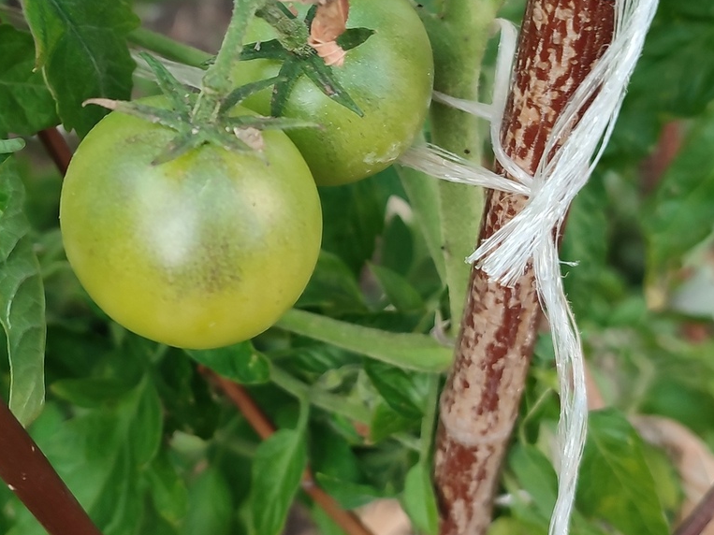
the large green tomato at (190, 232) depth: 26.8 cm
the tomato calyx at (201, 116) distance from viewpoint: 27.4 cm
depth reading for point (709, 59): 39.1 cm
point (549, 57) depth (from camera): 28.0 cm
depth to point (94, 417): 40.2 cm
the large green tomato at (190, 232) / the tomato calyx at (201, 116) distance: 2.5 cm
